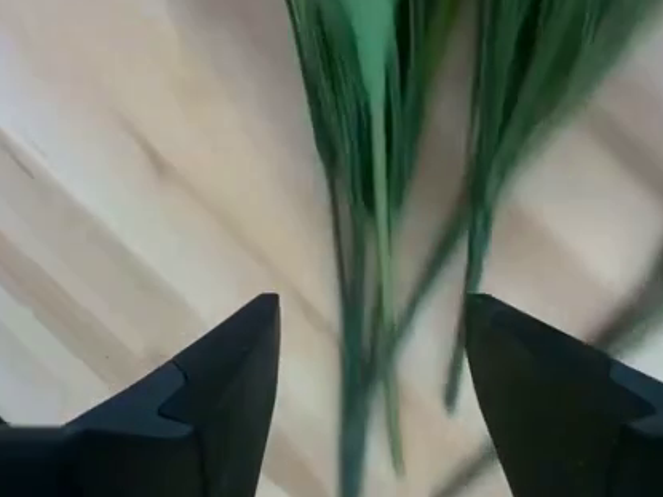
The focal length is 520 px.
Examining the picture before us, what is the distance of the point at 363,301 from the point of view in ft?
0.726

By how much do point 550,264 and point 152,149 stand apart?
174 mm

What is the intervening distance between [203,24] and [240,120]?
0.135 feet

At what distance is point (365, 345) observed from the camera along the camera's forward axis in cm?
22.6

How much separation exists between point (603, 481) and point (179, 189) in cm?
20.2

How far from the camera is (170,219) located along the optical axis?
235 millimetres

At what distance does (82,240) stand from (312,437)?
0.475 feet

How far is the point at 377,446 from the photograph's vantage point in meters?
0.239

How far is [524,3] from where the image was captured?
17.1 cm

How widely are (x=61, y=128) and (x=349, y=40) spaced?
5.66 inches

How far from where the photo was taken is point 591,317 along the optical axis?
0.199 metres

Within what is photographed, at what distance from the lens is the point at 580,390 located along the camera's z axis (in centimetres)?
6.7

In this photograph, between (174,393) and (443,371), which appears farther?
(443,371)

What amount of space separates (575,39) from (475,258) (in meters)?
0.085

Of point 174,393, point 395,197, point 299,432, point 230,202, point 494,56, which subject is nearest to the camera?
point 174,393

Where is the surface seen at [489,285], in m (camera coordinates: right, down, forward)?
(0.063, 0.014, 0.206)

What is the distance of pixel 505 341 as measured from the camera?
0.087 m

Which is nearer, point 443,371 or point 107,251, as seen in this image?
point 443,371

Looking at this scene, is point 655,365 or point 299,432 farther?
point 299,432

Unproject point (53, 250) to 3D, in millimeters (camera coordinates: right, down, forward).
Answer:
(-137, 1, 256)

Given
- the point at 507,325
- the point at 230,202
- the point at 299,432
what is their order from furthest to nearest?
the point at 299,432, the point at 230,202, the point at 507,325

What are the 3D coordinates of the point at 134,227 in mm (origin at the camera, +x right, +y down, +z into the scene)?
(-91, -10, 241)

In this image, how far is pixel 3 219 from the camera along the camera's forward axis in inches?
10.17
